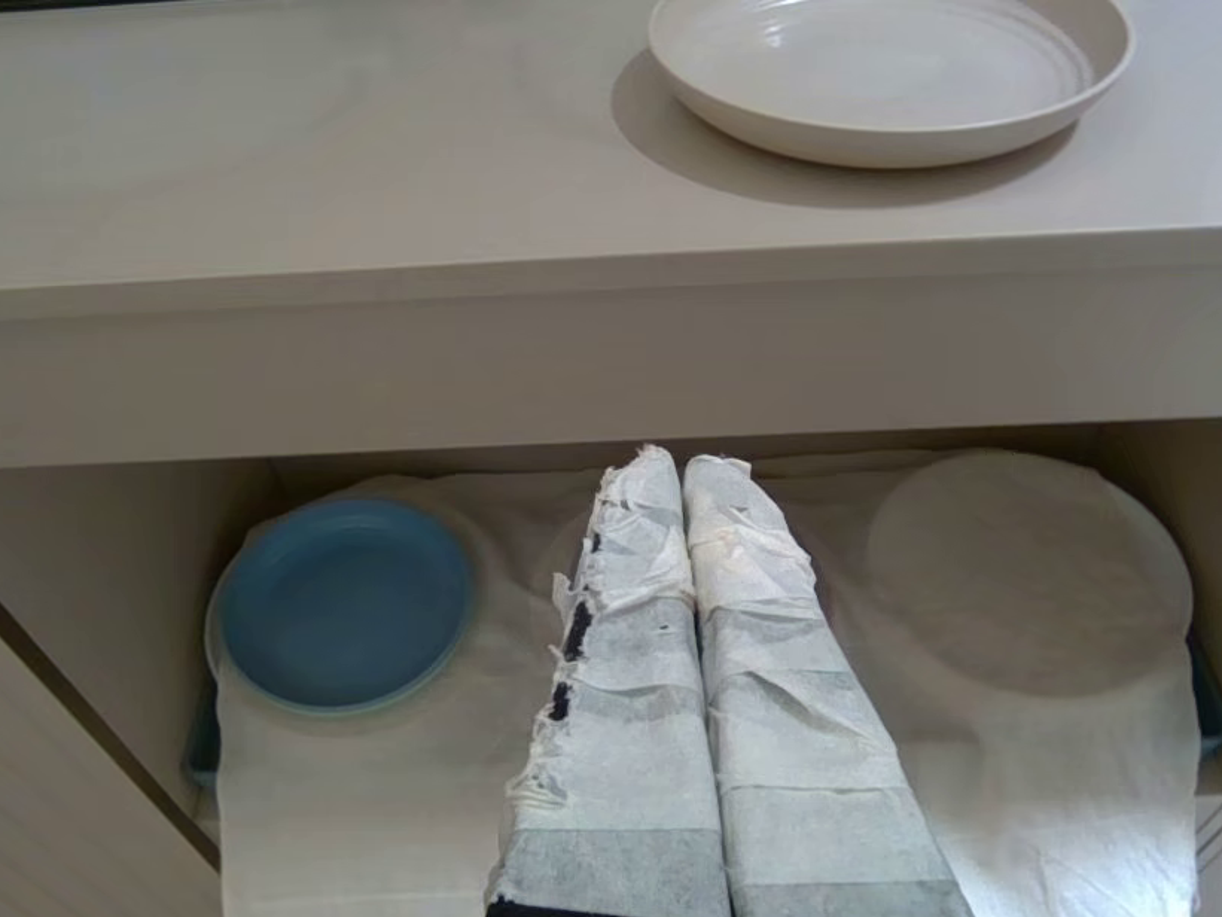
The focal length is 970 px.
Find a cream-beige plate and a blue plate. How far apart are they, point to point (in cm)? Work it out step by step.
Cream-beige plate: pixel (859, 84), depth ≈ 43.1 cm
Blue plate: pixel (350, 582), depth ≈ 80.5 cm
Difference across the image ≈ 40.2 cm
Depth difference = 80.5 − 43.1 = 37.4 cm
Straight-line distance = √(difference across the image² + depth difference²) = √(40.2² + 37.4²) = 54.9 cm
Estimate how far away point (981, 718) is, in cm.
71.8
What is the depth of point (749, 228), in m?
0.359
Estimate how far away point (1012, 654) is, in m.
0.737
